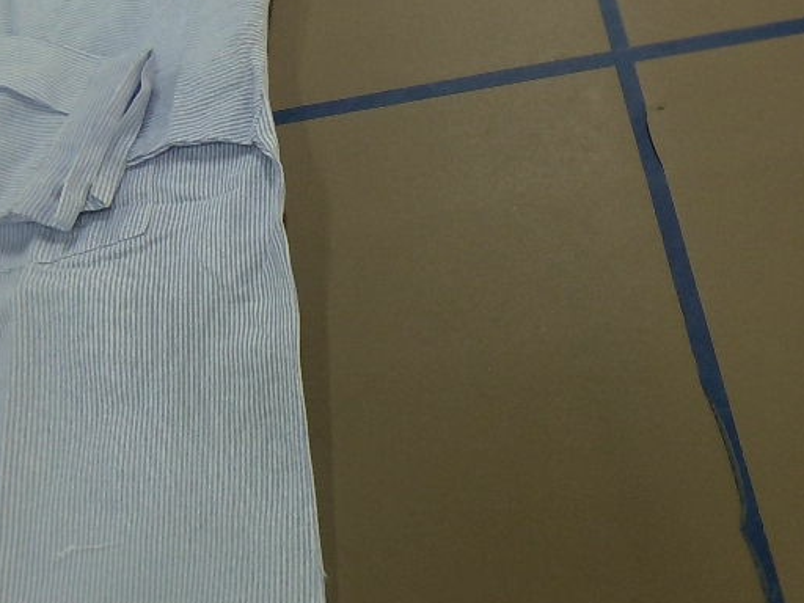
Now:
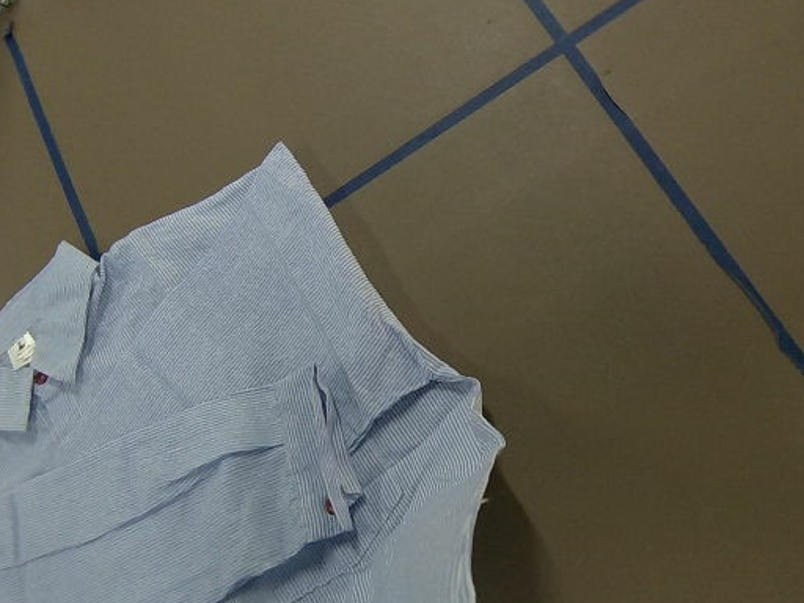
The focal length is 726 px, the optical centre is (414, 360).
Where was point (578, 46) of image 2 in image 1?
[637, 65]
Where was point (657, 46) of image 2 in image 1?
[729, 102]
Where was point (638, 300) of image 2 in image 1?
[586, 394]
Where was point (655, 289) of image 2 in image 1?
[613, 389]
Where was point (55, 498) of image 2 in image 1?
out of view
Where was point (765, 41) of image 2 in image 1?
out of view
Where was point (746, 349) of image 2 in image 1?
[698, 513]
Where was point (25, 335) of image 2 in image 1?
out of view
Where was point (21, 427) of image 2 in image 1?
out of view
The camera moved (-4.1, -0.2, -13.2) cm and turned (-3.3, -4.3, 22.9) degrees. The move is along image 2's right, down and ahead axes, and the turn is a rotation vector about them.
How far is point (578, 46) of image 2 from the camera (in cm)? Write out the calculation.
Match in image 1: (637, 65)
Lens distortion: small
Corrected for the turn = (637, 65) rotated by (3.3, 4.3, -22.9) degrees = (555, -69)
Shift in y = -69 - 46 = -115 px
Pixels from centre = -69 - 360 = -429 px
Depth = (focal length * move down - pixels from centre * move ahead) / shift = (726 * (-0.2) - (-429) * (-13.2)) / (-115) = (-145.2 - 5662.8) / (-115) = -5808 / (-115) = 50.5 cm
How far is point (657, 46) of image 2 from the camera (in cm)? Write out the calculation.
Match in image 1: (729, 102)
Lens distortion: small
Corrected for the turn = (729, 102) rotated by (3.3, 4.3, -22.9) degrees = (661, -75)
Shift in y = -75 - 46 = -121 px
Pixels from centre = -75 - 360 = -435 px
Depth = (focal length * move down - pixels from centre * move ahead) / shift = (726 * (-0.2) - (-435) * (-13.2)) / (-121) = (-145.2 - 5742) / (-121) = -5887.2 / (-121) = 48.7 cm
